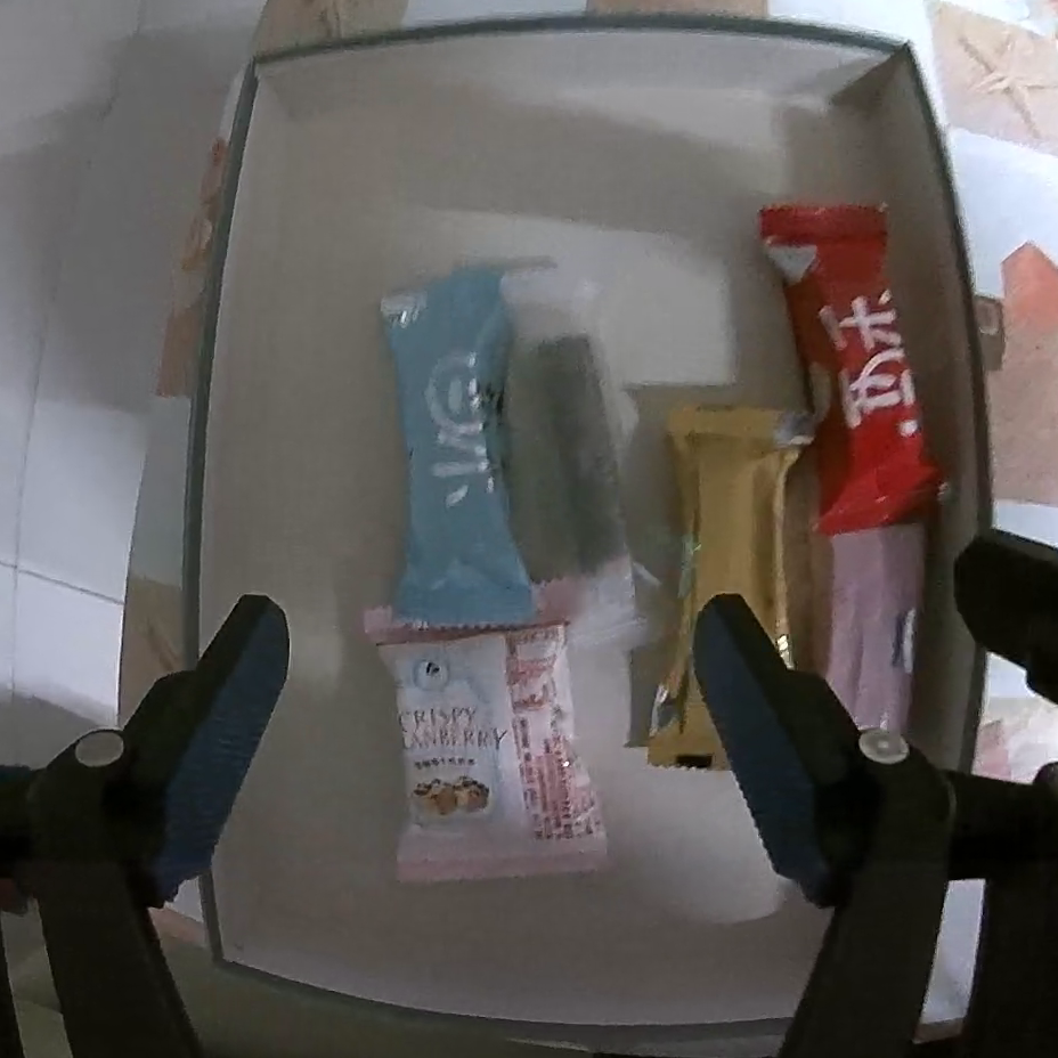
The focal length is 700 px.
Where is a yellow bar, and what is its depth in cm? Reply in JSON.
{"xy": [718, 539], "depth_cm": 17.3}
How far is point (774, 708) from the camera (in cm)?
8.0
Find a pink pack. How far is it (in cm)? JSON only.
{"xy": [878, 619], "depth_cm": 16.3}
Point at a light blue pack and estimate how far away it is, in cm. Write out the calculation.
Position in the image: (453, 448)
Edge pixels: (452, 272), (464, 629)
Size in pixels = sqrt((464 - 452)^2 + (629 - 272)^2) = 357 px
True size ≈ 10.2 cm
Depth = focal length * true size / size in pixels = 700 * 10.2 / 357 = 20.0 cm
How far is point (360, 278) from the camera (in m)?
0.21
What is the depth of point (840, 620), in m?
0.17
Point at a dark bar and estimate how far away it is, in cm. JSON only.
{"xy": [564, 448], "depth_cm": 19.7}
